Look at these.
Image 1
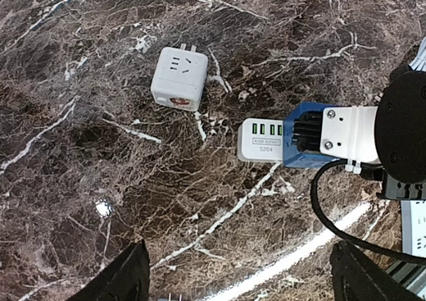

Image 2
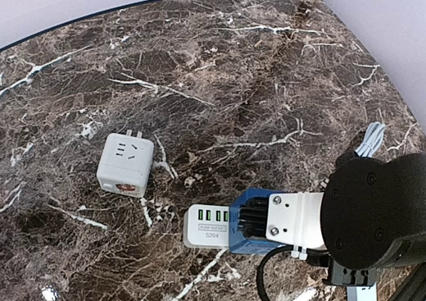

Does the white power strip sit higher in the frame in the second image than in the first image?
no
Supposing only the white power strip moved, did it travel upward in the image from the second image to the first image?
yes
